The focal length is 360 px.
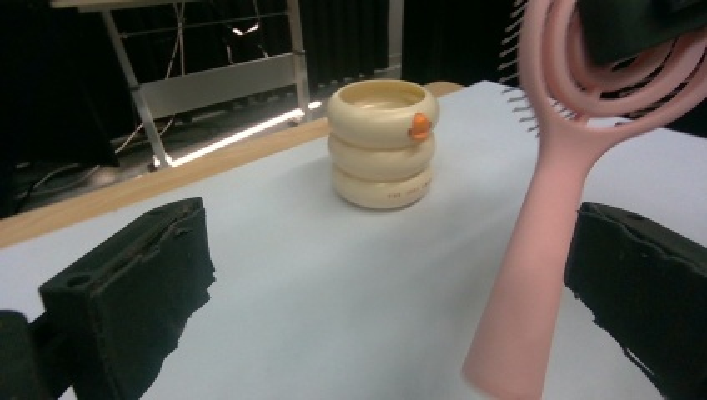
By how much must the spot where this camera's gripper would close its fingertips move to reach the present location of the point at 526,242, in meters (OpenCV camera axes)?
(0.059, 0.011, 0.032)

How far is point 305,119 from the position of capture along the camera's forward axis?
1.944 meters

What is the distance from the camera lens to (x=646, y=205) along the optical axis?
0.337 m

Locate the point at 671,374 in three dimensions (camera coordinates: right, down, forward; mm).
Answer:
(59, 32, 66)

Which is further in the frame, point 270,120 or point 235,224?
point 270,120

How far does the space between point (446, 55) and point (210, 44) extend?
3.560 feet

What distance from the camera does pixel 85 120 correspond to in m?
1.401

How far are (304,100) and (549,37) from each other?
6.070ft

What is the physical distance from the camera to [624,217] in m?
0.078

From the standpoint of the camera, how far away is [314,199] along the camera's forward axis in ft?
1.195

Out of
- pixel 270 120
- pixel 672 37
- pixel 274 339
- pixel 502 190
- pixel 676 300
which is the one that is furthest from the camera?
pixel 270 120

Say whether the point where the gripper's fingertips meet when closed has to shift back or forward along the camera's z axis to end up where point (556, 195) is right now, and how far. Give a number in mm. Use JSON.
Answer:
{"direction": "forward", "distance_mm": 28}

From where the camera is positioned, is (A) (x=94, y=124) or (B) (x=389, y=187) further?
(A) (x=94, y=124)

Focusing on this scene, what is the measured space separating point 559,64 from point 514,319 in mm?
95

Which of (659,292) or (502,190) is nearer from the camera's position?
(659,292)

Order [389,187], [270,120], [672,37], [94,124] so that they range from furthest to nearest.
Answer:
[270,120], [94,124], [389,187], [672,37]

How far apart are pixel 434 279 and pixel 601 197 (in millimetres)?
207

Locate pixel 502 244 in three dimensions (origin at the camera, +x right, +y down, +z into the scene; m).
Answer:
(0.126, 0.037, 0.301)

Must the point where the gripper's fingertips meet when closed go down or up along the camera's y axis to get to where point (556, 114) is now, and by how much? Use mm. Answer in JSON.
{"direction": "up", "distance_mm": 39}

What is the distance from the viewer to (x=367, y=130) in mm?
295

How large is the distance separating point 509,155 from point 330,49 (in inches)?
83.43

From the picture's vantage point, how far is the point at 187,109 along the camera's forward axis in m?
1.612

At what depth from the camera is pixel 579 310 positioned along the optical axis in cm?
24.6

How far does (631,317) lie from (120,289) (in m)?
0.096

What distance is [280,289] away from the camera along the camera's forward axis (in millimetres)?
270

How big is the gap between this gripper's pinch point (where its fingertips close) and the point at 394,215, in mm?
227

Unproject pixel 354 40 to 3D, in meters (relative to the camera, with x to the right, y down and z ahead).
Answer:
(0.017, -1.053, 2.388)
